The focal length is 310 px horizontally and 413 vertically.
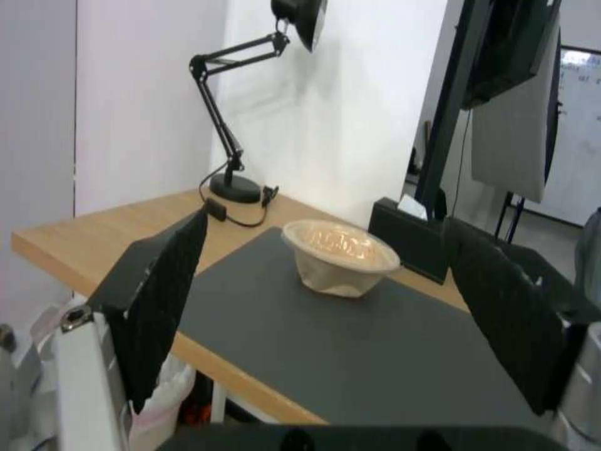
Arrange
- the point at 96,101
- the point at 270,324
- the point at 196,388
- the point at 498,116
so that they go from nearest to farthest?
the point at 270,324, the point at 96,101, the point at 196,388, the point at 498,116

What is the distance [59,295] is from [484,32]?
1.45m

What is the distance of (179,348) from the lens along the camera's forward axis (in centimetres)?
38.8

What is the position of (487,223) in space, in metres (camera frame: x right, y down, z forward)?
(1.711, -0.001, 2.766)

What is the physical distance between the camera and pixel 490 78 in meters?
0.87

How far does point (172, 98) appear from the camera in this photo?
1.03m

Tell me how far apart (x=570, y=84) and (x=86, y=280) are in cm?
300.4

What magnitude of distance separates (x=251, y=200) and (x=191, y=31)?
0.51 metres

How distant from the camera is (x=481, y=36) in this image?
909 mm

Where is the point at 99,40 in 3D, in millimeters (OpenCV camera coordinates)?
(-549, -378, 836)

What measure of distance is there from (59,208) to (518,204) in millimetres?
2361

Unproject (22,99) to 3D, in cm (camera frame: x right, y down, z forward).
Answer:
(-70.6, -23.7, 77.6)

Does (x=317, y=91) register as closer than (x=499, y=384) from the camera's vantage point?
No

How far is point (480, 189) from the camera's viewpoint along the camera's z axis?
2.75 meters

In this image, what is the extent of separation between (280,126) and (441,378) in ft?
2.47

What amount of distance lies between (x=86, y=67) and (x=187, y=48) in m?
0.30

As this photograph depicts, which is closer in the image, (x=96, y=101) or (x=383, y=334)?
(x=383, y=334)

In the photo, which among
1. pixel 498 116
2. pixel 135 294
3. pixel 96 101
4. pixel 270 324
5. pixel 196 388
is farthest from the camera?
pixel 498 116

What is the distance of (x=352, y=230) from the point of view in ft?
1.99

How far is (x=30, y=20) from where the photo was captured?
2.494ft

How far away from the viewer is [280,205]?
0.92m

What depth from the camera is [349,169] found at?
0.95 metres

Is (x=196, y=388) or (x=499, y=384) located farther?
(x=196, y=388)
